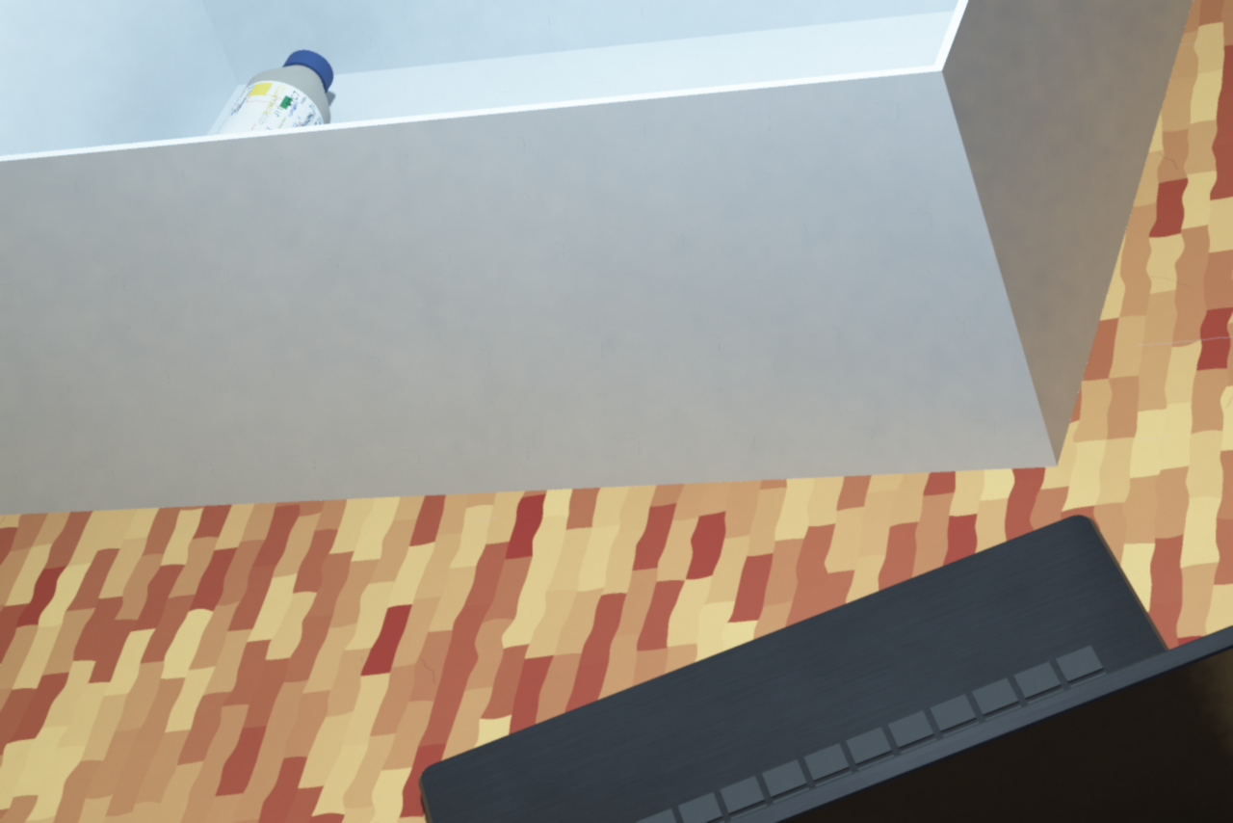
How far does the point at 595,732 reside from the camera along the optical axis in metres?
1.49

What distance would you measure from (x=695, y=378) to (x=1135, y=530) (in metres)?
0.22

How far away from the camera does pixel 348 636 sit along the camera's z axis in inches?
63.60

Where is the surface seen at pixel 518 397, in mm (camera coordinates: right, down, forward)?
(-47, -7, 1624)

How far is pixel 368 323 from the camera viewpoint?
162.1cm

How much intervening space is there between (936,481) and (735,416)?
0.325ft

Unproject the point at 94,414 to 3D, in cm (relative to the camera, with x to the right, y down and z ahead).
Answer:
(-26.4, 0.2, 171.7)

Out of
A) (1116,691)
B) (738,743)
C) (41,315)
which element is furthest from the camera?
(41,315)

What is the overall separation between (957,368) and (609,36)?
50.7 cm

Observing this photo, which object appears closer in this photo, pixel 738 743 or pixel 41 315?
pixel 738 743

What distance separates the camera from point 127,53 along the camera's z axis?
196.3cm

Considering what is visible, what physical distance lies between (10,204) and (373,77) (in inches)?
17.07

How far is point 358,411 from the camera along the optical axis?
1.66 metres

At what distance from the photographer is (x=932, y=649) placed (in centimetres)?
146.4

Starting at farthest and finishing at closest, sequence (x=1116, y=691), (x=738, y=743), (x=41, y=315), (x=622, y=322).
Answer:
(x=41, y=315) → (x=622, y=322) → (x=738, y=743) → (x=1116, y=691)

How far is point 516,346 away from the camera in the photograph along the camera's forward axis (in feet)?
5.26

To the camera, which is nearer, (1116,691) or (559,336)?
(1116,691)

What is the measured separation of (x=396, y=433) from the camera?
65.50 inches

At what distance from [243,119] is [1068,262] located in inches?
21.72

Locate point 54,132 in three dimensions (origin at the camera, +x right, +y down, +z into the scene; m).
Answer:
(-0.313, -0.155, 1.889)

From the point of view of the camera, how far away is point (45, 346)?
1.70 metres

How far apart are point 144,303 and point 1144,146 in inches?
20.09
